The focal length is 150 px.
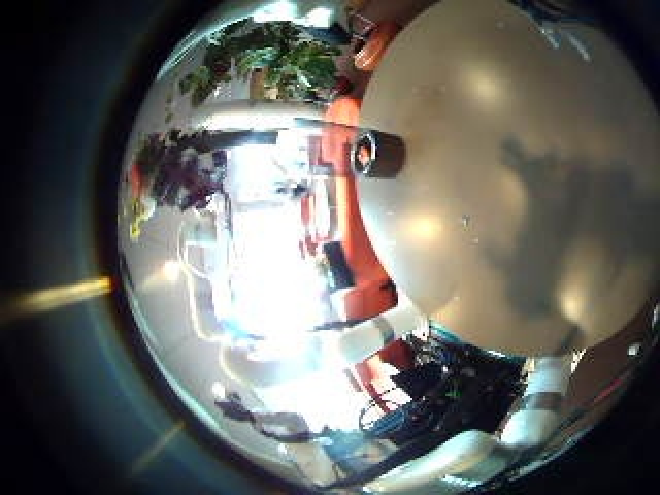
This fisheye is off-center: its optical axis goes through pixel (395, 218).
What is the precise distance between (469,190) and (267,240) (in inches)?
218.13

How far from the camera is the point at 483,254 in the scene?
23.7cm

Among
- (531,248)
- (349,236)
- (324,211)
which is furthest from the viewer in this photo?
(324,211)

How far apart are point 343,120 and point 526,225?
188.0cm

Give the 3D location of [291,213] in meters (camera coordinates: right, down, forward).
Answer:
(-3.365, -0.143, 4.396)

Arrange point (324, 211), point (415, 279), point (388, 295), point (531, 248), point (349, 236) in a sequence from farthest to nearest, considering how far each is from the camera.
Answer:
point (324, 211) → point (388, 295) → point (349, 236) → point (415, 279) → point (531, 248)

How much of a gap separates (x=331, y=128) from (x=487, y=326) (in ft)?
1.583

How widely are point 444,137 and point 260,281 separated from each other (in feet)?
17.682

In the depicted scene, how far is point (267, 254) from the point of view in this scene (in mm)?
3791

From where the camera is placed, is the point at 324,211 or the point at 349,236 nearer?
the point at 349,236

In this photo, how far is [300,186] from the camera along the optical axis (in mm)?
3996

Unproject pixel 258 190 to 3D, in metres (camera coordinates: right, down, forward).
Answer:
(-4.096, -0.809, 3.592)

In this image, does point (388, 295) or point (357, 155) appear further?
point (388, 295)

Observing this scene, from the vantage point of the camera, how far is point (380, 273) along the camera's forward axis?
1.253 m

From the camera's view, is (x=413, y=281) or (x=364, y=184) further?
(x=364, y=184)

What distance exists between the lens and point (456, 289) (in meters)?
0.282

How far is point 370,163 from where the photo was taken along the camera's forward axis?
32.0 centimetres

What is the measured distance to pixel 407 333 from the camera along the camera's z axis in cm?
41.9

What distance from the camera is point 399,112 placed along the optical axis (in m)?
0.353

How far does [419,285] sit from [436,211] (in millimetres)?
191

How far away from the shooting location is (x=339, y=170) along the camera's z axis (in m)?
0.291

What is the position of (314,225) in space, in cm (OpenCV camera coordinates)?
(-158.3, 15.4, 277.8)

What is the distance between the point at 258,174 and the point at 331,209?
11.999 ft
